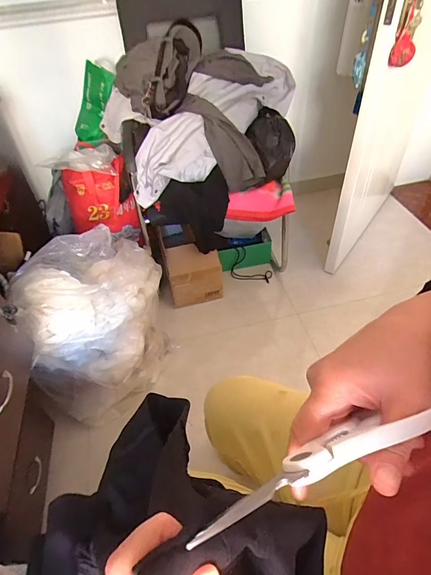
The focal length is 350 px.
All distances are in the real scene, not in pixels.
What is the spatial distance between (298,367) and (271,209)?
0.565 metres

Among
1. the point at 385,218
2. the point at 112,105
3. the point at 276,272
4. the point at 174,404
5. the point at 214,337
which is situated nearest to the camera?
the point at 174,404

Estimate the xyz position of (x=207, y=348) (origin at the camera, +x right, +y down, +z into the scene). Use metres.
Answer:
(-0.031, 0.228, 1.315)

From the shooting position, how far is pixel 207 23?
107.9 cm

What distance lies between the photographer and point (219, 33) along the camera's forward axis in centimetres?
113.3

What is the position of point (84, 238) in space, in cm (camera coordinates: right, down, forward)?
(-34.8, -13.1, 93.3)

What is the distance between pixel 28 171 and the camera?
1.429 metres

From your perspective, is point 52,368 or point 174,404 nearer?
point 174,404

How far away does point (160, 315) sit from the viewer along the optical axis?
4.383ft

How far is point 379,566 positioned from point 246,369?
1.012 m

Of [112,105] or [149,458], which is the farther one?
[112,105]

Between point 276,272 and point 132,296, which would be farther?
point 276,272

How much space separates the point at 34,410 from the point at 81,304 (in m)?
0.313

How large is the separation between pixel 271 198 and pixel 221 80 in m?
0.384

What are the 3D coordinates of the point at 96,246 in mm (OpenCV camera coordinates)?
(-327, -112, 965)

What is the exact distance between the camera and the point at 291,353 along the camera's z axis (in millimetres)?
1314

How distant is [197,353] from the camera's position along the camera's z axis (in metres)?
1.300

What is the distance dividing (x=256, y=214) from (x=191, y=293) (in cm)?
41.8

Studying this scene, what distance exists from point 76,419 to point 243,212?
0.833 m

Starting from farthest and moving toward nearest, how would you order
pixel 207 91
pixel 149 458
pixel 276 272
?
pixel 276 272
pixel 207 91
pixel 149 458

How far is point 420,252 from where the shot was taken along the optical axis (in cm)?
166.6

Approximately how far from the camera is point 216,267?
135.5cm

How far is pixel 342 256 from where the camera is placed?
1588 millimetres
